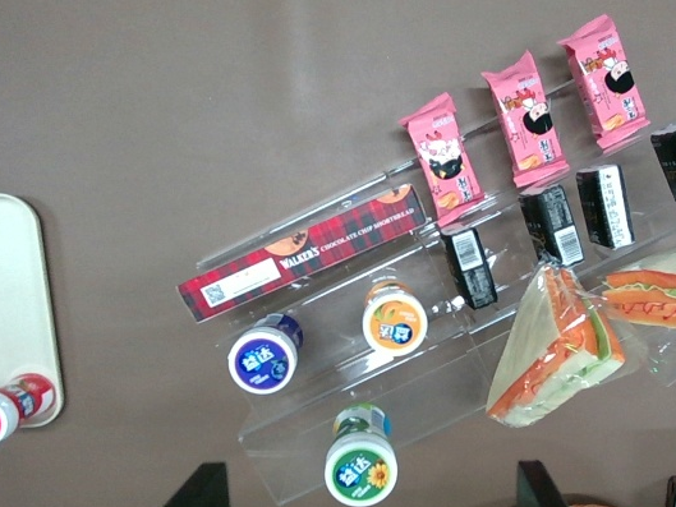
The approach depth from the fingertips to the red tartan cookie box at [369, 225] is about 31.5 centimeters.
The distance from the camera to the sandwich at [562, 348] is 35.1 centimeters.
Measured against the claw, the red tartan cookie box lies left.
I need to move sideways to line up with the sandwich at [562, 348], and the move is 11.9 centimeters to the right.
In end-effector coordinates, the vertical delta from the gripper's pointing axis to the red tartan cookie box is 8.0 centimeters up.
